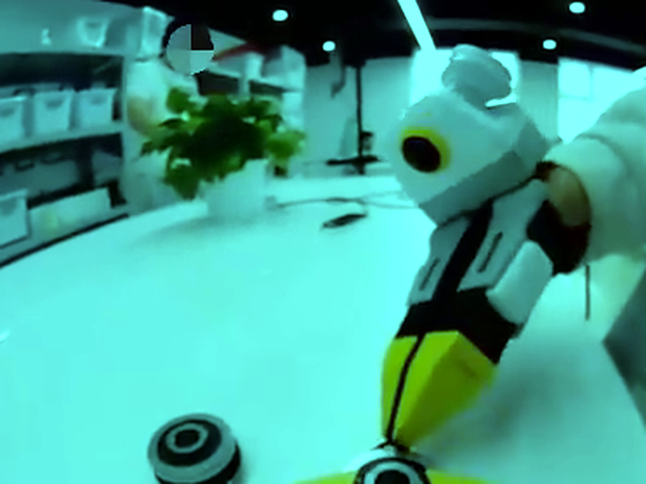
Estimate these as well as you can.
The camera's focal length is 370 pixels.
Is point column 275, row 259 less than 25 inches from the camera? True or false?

true

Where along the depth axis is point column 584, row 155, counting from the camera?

7.2 inches

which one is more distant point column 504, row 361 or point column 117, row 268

point column 117, row 268

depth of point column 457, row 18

147.1 inches

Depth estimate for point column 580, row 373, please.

7.0 inches

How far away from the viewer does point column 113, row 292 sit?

15.9 inches

